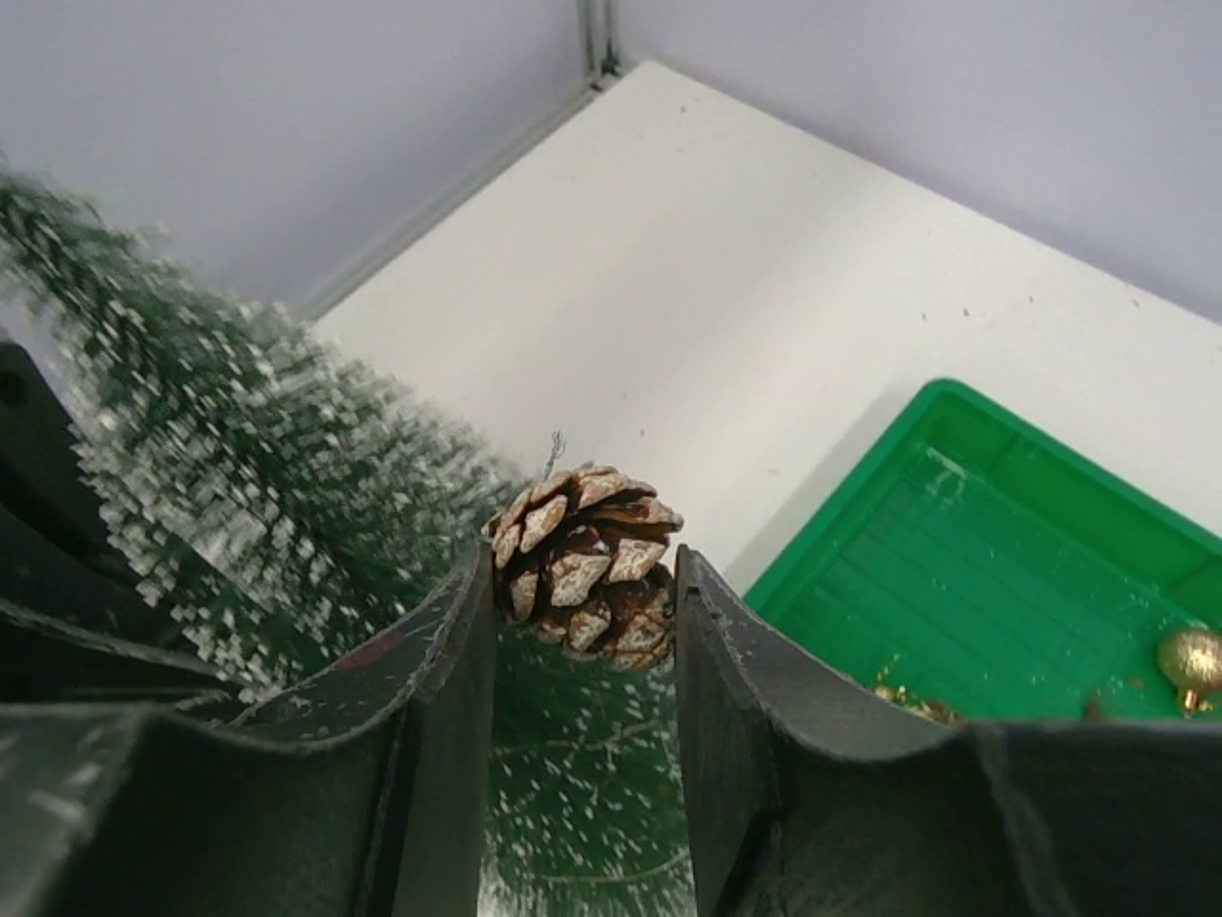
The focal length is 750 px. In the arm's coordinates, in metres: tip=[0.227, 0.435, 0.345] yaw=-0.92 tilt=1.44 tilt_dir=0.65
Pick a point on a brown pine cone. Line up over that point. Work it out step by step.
Brown pine cone: at (583, 535)
Spot straight below the gripper: (592, 566)
Offset right in the picture: about -0.001 m
Offset up in the picture: about -0.001 m
Picture right, in the arm's axes = (cos(yaw), sin(yaw)) = (cos(-0.92), sin(-0.92)) = (0.606, -0.796)
Picture up, in the arm's axes = (-sin(yaw), cos(yaw)) = (0.796, 0.606)
Move = offset right * picture right + offset up * picture up = -0.001 * (0.606, -0.796) + (-0.001) * (0.796, 0.606) = (-0.001, 0.000) m
New position = tip + move = (0.227, 0.435) + (-0.001, 0.000) = (0.226, 0.435) m
Length of the move = sqrt((-0.001)^2 + 0.000^2) = 0.001 m
Already lined up (within 0.02 m)? 0.001 < 0.02, so yes
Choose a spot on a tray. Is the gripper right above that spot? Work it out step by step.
Tray: at (986, 574)
Spot straight below the gripper: (592, 566)
Offset right in the picture: about 0.235 m
Offset up in the picture: about 0.134 m
Picture right, in the arm's axes = (cos(yaw), sin(yaw)) = (cos(-0.92), sin(-0.92)) = (0.606, -0.796)
Picture up, in the arm's axes = (-sin(yaw), cos(yaw)) = (0.796, 0.606)
Move = offset right * picture right + offset up * picture up = 0.235 * (0.606, -0.796) + 0.134 * (0.796, 0.606) = (0.249, -0.106) m
New position = tip + move = (0.227, 0.435) + (0.249, -0.106) = (0.476, 0.329) m
Length of the move = sqrt(0.249^2 + (-0.106)^2) = 0.271 m
Lined up (within 0.02 m)? 0.271 >= 0.02, so no
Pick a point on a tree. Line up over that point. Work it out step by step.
Tree: at (249, 449)
Spot straight below the gripper: (592, 566)
Offset right in the picture: about -0.063 m
Offset up in the picture: about 0.015 m
Picture right, in the arm's axes = (cos(yaw), sin(yaw)) = (cos(-0.92), sin(-0.92)) = (0.606, -0.796)
Picture up, in the arm's axes = (-sin(yaw), cos(yaw)) = (0.796, 0.606)
Move = offset right * picture right + offset up * picture up = -0.063 * (0.606, -0.796) + 0.015 * (0.796, 0.606) = (-0.026, 0.059) m
New position = tip + move = (0.227, 0.435) + (-0.026, 0.059) = (0.201, 0.494) m
Length of the move = sqrt((-0.026)^2 + 0.059^2) = 0.064 m
Already lined up (within 0.02 m)? 0.064 >= 0.02, so no
